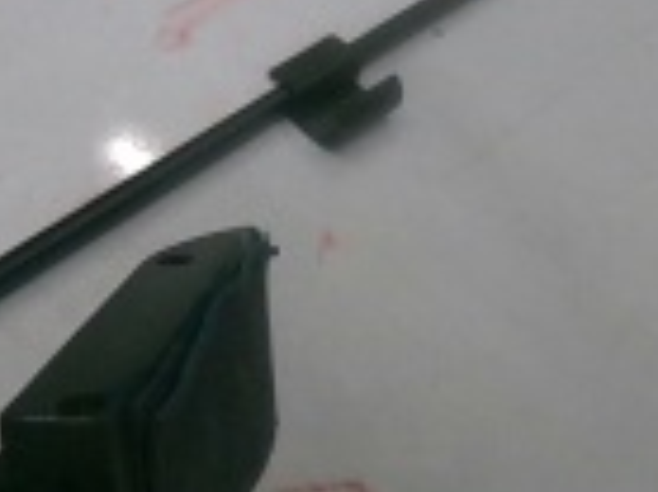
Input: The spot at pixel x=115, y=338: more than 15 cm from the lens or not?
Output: Nope
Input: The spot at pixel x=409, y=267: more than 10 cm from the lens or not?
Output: Yep
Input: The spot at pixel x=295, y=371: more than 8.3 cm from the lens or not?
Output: Yep
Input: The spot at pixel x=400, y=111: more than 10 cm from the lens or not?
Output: Yep
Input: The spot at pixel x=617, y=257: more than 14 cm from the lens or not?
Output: Yep
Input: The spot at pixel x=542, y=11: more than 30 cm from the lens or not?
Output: Nope
